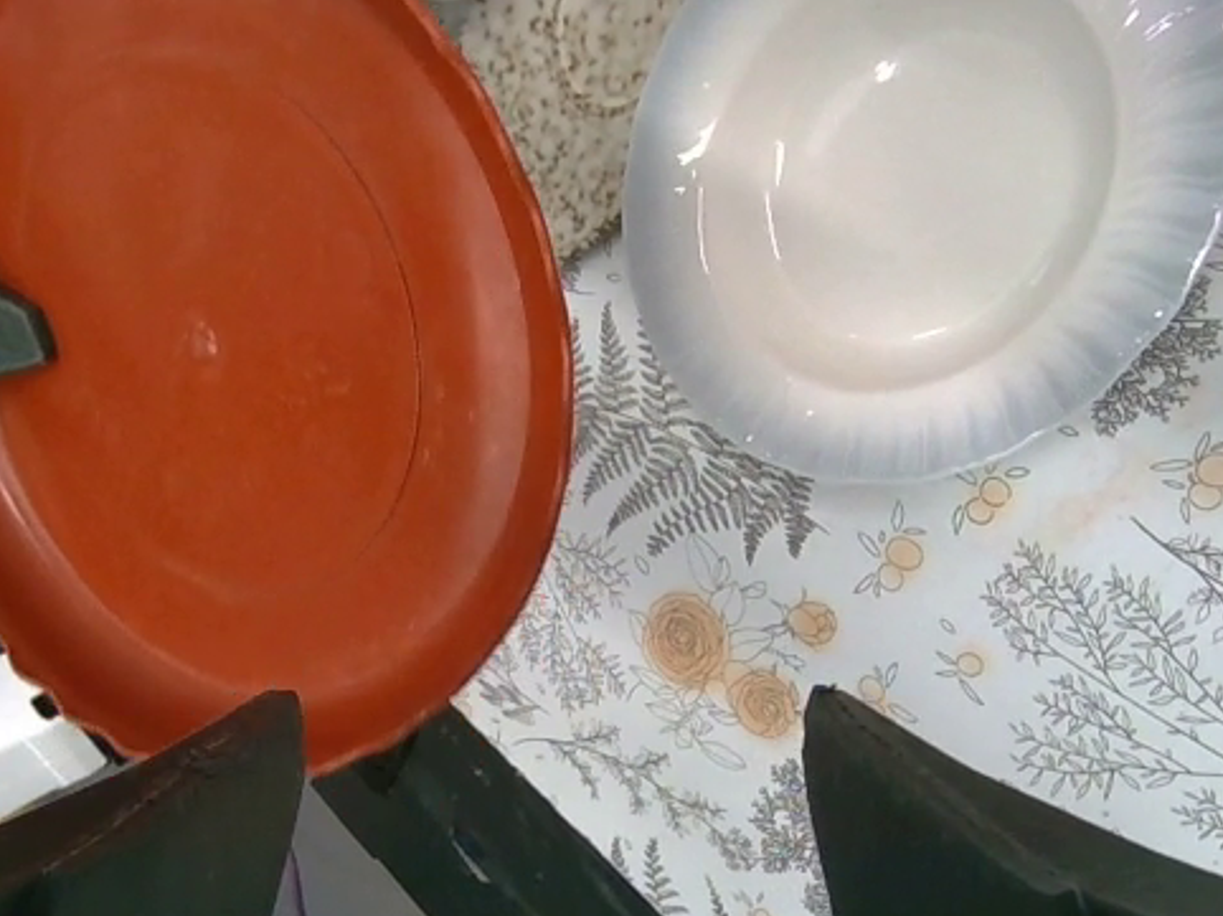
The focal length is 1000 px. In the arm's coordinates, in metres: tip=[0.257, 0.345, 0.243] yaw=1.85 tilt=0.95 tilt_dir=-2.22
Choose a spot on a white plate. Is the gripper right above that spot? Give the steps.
White plate: at (929, 191)
Spot straight below the gripper: (1009, 557)
Error right in the image ≈ -0.027 m
Error up in the image ≈ 0.114 m
Image right, in the arm's axes = (cos(yaw), sin(yaw)) = (cos(1.85), sin(1.85)) = (-0.276, 0.961)
Image up, in the arm's axes = (-sin(yaw), cos(yaw)) = (-0.961, -0.276)
Move = error right × image right + error up × image up = -0.027 × (-0.276, 0.961) + 0.114 × (-0.961, -0.276) = (-0.102, -0.057) m
Target = tip + move = (0.257, 0.345) + (-0.102, -0.057) = (0.155, 0.288) m
Length of the move = √((-0.102)² + (-0.057)²) = 0.117 m
Lined up (within 0.02 m)? 0.117 ≥ 0.02, so no
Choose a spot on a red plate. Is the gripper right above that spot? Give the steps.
Red plate: at (282, 473)
Spot straight below the gripper: (1009, 557)
Error right in the image ≈ -0.075 m
Error up in the image ≈ 0.033 m
Image right, in the arm's axes = (cos(yaw), sin(yaw)) = (cos(1.85), sin(1.85)) = (-0.276, 0.961)
Image up, in the arm's axes = (-sin(yaw), cos(yaw)) = (-0.961, -0.276)
Move = error right × image right + error up × image up = -0.075 × (-0.276, 0.961) + 0.033 × (-0.961, -0.276) = (-0.011, -0.081) m
Target = tip + move = (0.257, 0.345) + (-0.011, -0.081) = (0.246, 0.264) m
Length of the move = √((-0.011)² + (-0.081)²) = 0.082 m
Lined up (within 0.02 m)? 0.082 ≥ 0.02, so no
